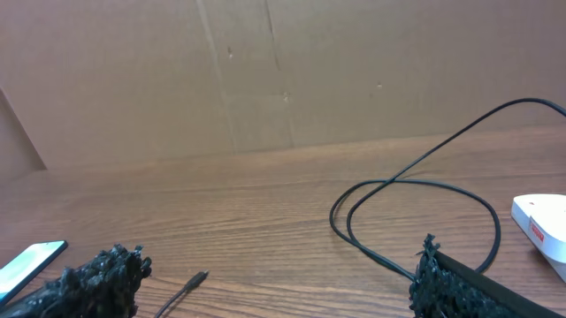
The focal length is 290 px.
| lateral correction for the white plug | right |
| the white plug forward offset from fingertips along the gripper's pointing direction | 5.9 inches |
